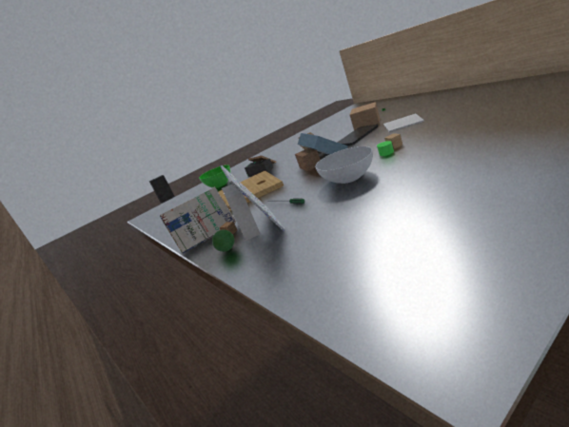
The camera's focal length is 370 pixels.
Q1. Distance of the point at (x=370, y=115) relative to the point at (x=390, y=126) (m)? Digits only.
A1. 0.123

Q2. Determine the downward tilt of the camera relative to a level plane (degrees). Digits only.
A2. 22

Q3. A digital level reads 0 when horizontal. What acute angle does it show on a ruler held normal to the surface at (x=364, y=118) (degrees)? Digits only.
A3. 0

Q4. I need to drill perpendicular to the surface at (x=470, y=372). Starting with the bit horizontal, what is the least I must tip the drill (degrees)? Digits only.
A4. 90

